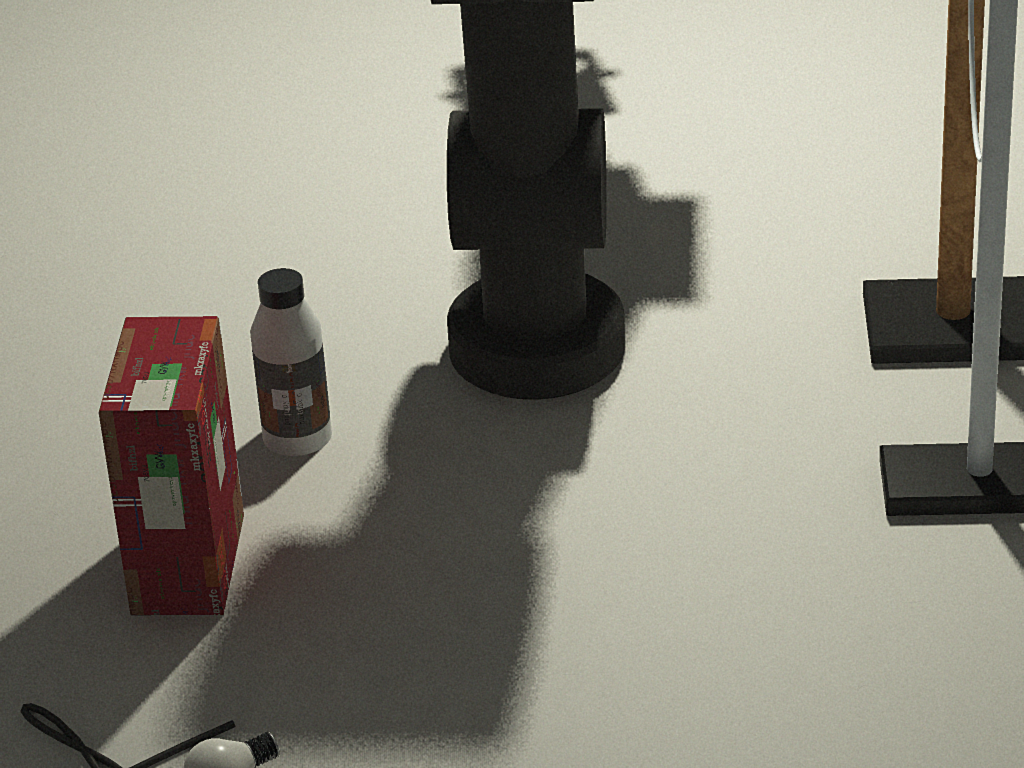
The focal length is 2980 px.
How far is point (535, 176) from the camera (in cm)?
198.6
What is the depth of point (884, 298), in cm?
212.3
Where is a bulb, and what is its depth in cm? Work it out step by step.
Pixel: (233, 753)
Edge pixels: (185, 759), (278, 747)
Span in pixels = √((278 - 185)² + (759 - 747)²) = 94 px
True span ≈ 5.6 cm
Distance from the camera = focal length × true span / span in pixels = 2980 × 5.6 / 94 = 177.5 cm
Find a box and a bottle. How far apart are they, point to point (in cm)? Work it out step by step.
Box: at (172, 465), depth ≈ 182.4 cm
Bottle: at (289, 367), depth ≈ 198.5 cm
Offset across the image ≈ 8.5 cm
Depth offset = 198.5 - 182.4 = 16.1 cm
Straight-line distance = √(offset across the image² + depth offset²) = √(8.5² + 16.1²) = 18.2 cm
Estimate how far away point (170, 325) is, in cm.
187.6
